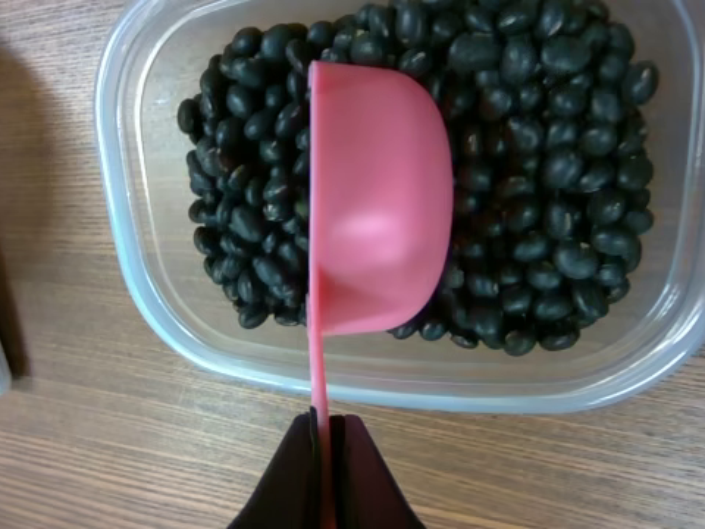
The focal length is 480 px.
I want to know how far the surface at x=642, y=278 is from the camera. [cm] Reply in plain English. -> Close to 16.8 centimetres.
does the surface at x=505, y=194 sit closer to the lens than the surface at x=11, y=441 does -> Yep
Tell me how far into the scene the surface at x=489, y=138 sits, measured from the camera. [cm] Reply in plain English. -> Around 13.0 centimetres.
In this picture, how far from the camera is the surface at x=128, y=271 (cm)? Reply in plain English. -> Looks like 14.6 centimetres.
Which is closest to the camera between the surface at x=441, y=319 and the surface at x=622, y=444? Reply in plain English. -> Should be the surface at x=441, y=319.
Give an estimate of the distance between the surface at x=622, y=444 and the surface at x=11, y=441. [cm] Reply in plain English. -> Just about 36.4 centimetres.
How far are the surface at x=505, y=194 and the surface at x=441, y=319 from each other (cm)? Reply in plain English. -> I'd say 4.0 centimetres.
